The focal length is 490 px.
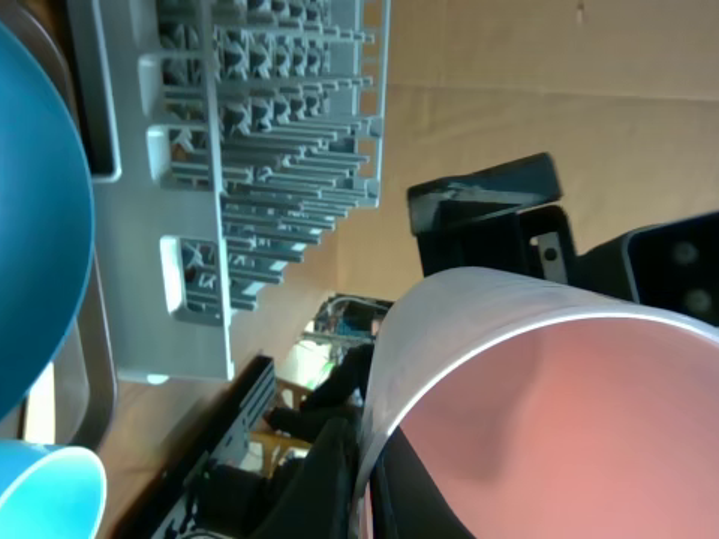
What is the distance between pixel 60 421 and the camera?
0.32 m

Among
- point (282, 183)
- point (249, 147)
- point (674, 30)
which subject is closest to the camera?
point (249, 147)

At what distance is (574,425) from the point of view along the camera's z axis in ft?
0.39

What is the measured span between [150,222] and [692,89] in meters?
0.76

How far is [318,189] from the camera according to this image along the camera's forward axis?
0.53m

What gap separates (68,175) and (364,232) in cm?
69.7

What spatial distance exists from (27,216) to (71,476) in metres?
0.14

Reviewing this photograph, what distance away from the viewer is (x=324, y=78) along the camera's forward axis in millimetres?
647

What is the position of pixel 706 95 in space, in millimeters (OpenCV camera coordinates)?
(498, -251, 696)

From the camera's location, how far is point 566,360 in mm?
120

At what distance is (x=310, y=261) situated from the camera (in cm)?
81.0

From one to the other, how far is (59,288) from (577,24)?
0.75 m

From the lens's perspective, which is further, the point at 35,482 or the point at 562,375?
the point at 35,482

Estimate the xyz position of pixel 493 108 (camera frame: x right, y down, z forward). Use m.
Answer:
(0.215, -0.258, 0.781)

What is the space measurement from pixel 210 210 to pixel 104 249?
0.09 meters

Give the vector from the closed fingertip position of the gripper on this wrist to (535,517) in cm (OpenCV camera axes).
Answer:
(4.4, 2.5, 2.0)

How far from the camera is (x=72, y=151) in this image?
0.812 ft

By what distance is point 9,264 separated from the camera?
251mm

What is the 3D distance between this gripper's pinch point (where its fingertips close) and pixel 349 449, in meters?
0.01

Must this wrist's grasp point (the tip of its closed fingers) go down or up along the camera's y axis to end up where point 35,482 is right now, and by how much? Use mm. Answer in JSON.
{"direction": "down", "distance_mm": 73}

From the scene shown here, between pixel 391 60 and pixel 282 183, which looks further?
pixel 391 60

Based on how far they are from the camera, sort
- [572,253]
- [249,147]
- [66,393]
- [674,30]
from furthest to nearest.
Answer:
[674,30], [249,147], [66,393], [572,253]

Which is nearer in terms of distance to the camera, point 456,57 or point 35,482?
point 35,482

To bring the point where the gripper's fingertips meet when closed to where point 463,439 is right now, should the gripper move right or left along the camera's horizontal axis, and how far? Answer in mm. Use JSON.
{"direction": "right", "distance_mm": 30}

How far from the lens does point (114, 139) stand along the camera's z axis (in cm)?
29.4

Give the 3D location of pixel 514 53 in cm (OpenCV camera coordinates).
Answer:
(23.7, -33.1, 74.2)
